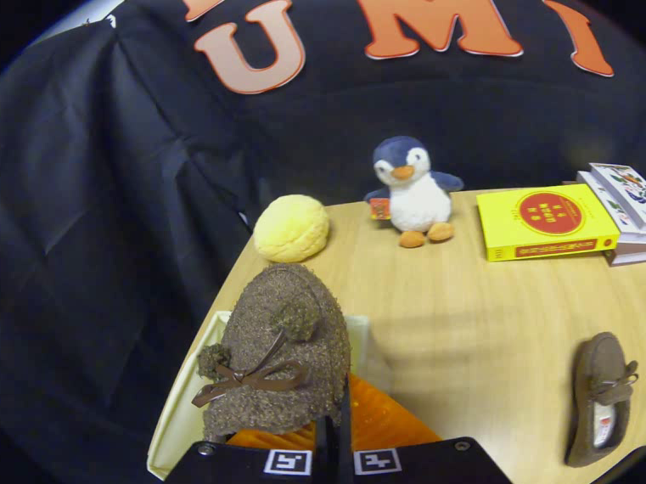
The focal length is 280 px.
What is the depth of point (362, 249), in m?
0.565
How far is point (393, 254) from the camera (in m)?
0.526
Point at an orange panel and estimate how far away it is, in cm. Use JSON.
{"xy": [382, 421], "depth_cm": 9.0}
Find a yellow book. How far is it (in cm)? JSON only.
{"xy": [545, 221], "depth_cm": 39.0}
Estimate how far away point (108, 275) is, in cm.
62.8
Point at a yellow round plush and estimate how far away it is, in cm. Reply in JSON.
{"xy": [291, 228], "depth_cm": 53.2}
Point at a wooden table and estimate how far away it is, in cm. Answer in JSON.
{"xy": [480, 328], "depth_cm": 36.2}
